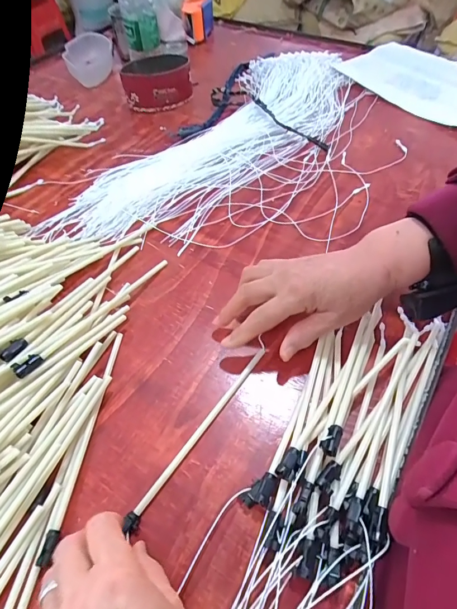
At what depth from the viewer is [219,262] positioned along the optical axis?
449mm

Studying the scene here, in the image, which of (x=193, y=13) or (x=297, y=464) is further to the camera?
(x=193, y=13)

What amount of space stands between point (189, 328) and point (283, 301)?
0.389 feet

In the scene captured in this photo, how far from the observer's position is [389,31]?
2.144 m

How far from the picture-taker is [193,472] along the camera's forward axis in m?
0.311

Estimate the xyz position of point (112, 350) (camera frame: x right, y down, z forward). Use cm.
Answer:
(-11.7, 4.7, 37.7)

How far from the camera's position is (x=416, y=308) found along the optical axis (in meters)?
0.340

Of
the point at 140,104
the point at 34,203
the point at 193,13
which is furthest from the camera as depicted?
the point at 193,13

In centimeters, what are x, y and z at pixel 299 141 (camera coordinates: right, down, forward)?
(11.0, -25.3, 57.8)

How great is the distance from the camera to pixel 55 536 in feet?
0.907

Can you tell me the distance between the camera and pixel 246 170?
550 mm

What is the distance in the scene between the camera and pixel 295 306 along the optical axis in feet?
1.056

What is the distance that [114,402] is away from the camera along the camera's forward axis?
34.7cm

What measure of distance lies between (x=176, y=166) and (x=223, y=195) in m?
0.089

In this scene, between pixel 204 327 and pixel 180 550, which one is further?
pixel 204 327

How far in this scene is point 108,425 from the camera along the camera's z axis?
335mm

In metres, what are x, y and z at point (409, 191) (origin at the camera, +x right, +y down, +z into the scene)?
(0.247, -0.154, 0.509)

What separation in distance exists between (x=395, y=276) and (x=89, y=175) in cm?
46.5

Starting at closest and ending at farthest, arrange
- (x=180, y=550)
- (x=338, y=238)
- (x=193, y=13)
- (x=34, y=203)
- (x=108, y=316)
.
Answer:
(x=180, y=550)
(x=108, y=316)
(x=338, y=238)
(x=34, y=203)
(x=193, y=13)

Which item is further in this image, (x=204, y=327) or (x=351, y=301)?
(x=204, y=327)

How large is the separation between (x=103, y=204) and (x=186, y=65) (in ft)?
1.101

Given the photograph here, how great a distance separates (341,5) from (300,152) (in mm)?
1964

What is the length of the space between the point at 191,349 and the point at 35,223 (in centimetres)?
30.2
